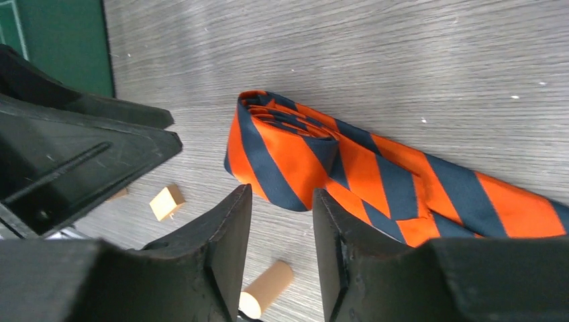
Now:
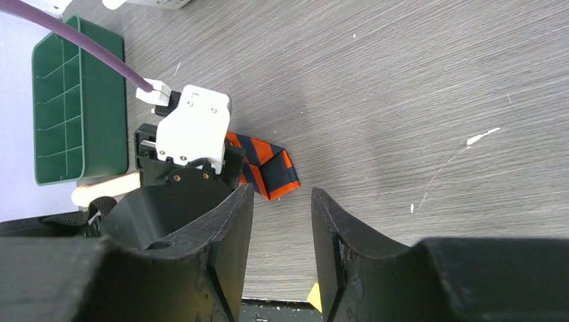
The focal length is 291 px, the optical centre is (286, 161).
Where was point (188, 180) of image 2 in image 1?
moved
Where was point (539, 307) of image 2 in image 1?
on the gripper
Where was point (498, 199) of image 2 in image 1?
out of view
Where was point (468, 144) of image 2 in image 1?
out of view
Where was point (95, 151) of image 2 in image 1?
[54, 76]
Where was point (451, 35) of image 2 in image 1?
out of view
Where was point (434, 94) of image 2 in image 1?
out of view
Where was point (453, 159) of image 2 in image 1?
out of view
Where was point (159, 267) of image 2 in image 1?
on the gripper
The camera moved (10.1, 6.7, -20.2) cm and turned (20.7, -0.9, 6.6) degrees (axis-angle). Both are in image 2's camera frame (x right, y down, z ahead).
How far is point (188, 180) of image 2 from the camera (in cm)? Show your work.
Match in image 1: it moved, so can't triangulate
Depth by eye ≈ 19.0 cm
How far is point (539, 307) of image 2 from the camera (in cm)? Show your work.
Match in image 1: it moves with the camera, so can't triangulate
Depth by eye ≈ 3.0 cm
